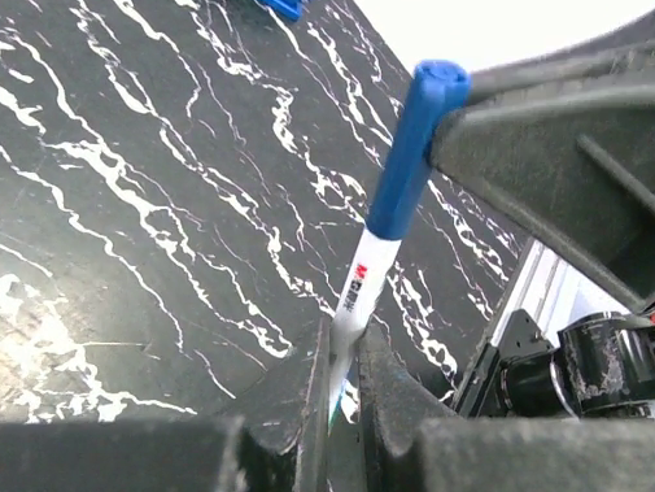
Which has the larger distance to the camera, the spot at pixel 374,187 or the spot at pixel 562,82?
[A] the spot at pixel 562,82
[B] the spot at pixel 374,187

B

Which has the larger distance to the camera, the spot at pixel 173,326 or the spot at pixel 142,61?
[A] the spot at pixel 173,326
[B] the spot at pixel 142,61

B

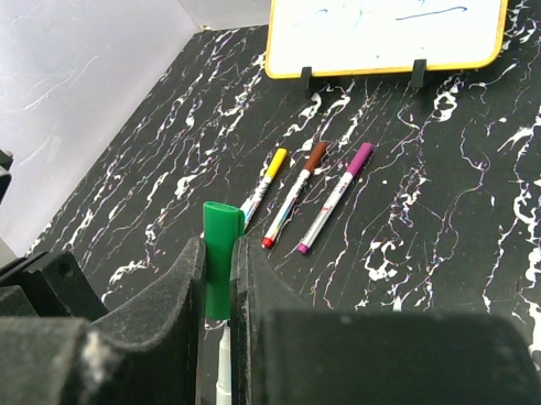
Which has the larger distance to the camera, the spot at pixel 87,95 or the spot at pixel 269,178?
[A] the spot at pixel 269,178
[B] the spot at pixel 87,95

B

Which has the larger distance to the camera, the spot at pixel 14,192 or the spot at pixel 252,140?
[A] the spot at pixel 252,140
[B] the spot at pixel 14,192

B

